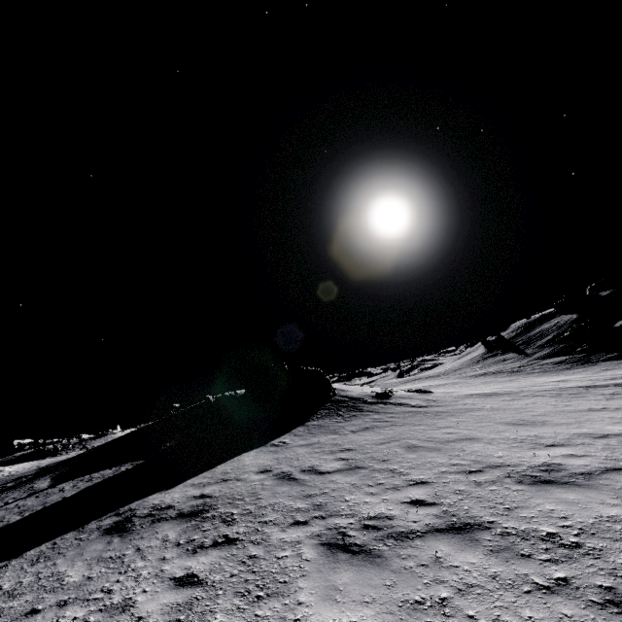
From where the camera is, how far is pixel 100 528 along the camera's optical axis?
765 centimetres

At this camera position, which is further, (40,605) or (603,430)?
(603,430)

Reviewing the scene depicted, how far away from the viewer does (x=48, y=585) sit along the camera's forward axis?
17.6ft

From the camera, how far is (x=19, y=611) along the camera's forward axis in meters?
4.69

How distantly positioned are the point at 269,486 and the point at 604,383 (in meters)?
24.4

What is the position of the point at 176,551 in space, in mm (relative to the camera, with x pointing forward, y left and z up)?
(5664, 2451, -4381)

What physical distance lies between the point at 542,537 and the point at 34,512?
14.7 meters

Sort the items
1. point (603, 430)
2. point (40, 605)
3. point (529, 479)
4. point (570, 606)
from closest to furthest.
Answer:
point (570, 606) → point (40, 605) → point (529, 479) → point (603, 430)

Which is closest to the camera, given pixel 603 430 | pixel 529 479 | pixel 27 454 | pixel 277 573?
pixel 277 573

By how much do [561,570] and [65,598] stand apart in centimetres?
695

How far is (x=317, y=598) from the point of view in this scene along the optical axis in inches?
147

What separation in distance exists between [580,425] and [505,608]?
30.8ft

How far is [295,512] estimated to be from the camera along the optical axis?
250 inches

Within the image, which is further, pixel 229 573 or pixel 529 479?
pixel 529 479

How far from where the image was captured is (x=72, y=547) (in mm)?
6844

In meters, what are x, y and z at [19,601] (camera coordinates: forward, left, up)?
(5.03, 4.71, -4.69)

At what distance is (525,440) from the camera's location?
8.88 metres

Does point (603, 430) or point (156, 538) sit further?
point (603, 430)

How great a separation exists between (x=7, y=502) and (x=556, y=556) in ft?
61.5

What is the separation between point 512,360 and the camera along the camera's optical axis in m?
46.4

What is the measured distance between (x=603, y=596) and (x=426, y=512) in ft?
8.54

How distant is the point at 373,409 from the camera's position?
61.8ft

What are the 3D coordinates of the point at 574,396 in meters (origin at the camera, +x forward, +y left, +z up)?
(16.48, -13.99, -4.51)
